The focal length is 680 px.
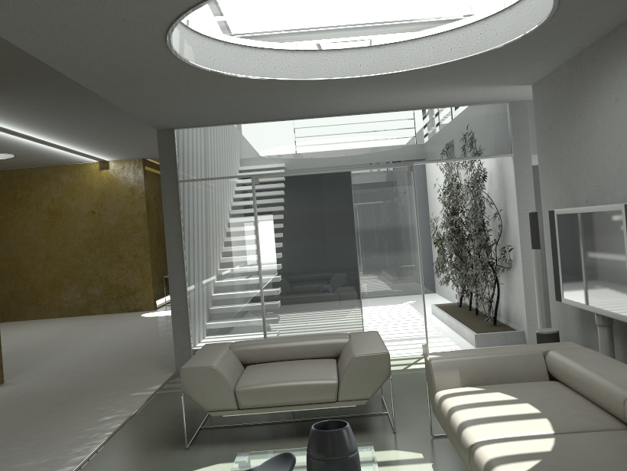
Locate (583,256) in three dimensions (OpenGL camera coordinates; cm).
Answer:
(202, -15, -508)

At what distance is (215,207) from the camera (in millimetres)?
7501

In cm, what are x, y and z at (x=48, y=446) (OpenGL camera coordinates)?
(-198, -158, -511)

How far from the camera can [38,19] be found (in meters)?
3.63

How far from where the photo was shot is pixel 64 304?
14718 mm

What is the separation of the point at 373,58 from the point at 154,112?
7.37 ft

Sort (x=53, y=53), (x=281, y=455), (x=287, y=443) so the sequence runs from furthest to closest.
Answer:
(x=287, y=443) > (x=53, y=53) > (x=281, y=455)

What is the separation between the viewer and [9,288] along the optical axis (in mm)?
14729

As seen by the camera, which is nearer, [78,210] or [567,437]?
[567,437]

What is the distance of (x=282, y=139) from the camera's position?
7.48 meters

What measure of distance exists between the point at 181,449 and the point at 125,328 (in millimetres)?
7586

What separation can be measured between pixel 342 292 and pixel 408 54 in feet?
9.49

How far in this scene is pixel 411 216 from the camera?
7.43 metres

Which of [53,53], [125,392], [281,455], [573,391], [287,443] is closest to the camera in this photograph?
[281,455]

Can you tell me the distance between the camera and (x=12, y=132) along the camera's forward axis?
10292mm

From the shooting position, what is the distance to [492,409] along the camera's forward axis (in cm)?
363

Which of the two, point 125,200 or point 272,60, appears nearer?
point 272,60

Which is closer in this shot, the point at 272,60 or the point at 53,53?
the point at 53,53

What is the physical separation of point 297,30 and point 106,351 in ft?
20.0

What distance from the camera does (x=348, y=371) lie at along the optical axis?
4736mm

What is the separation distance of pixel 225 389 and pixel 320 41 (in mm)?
2820

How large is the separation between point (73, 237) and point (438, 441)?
469 inches

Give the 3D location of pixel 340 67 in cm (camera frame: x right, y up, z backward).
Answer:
(22, 139, -560)
